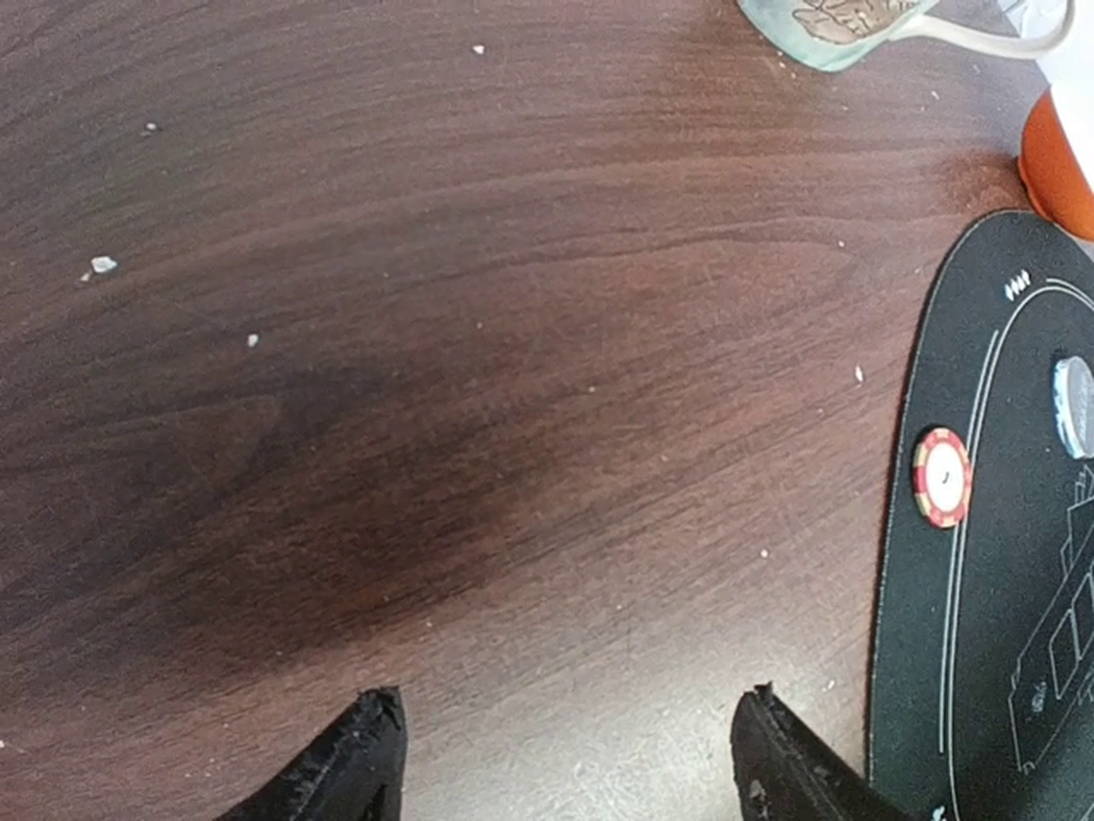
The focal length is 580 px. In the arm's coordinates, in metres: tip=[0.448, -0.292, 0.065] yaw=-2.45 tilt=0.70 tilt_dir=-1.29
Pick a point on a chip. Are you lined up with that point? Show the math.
Chip: at (941, 466)
Spot straight below the gripper: (509, 664)
Offset right in the image ≈ 0.172 m
Offset up in the image ≈ 0.056 m
Image right, in the arm's axes = (cos(yaw), sin(yaw)) = (cos(-2.45), sin(-2.45)) = (-0.770, -0.638)
Image up, in the arm's axes = (-sin(yaw), cos(yaw)) = (0.638, -0.770)
Move = offset right · image right + offset up · image up = 0.172 · (-0.770, -0.638) + 0.056 · (0.638, -0.770) = (-0.097, -0.153) m
Goal = tip + move = (0.448, -0.292) + (-0.097, -0.153) = (0.351, -0.445) m
Length of the move = √((-0.097)² + (-0.153)²) = 0.181 m
Lined up (within 0.02 m)? 0.181 ≥ 0.02, so no
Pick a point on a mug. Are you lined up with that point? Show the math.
Mug: at (826, 35)
Spot straight below the gripper: (509, 664)
Offset right in the image ≈ 0.127 m
Offset up in the image ≈ 0.239 m
Image right, in the arm's axes = (cos(yaw), sin(yaw)) = (cos(-2.45), sin(-2.45)) = (-0.770, -0.638)
Image up, in the arm's axes = (-sin(yaw), cos(yaw)) = (0.638, -0.770)
Move = offset right · image right + offset up · image up = 0.127 · (-0.770, -0.638) + 0.239 · (0.638, -0.770) = (0.055, -0.265) m
Goal = tip + move = (0.448, -0.292) + (0.055, -0.265) = (0.503, -0.557) m
Length of the move = √(0.055² + (-0.265)²) = 0.271 m
Lined up (within 0.02 m)? 0.271 ≥ 0.02, so no
